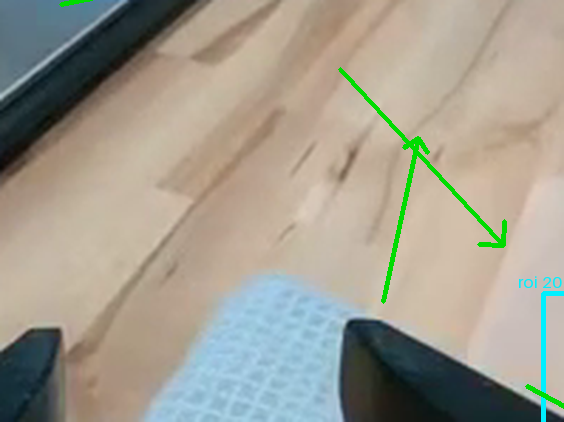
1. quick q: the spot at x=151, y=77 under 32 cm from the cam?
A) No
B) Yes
A
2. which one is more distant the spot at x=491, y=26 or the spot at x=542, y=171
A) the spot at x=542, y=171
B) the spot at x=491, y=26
B
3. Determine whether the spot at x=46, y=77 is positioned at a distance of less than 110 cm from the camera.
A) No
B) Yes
B
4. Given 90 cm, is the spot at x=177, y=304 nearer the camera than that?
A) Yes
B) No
A
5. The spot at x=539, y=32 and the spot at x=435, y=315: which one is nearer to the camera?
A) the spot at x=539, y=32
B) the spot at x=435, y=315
B
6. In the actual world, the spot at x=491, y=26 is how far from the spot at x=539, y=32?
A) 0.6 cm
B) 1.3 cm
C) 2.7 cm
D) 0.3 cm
C
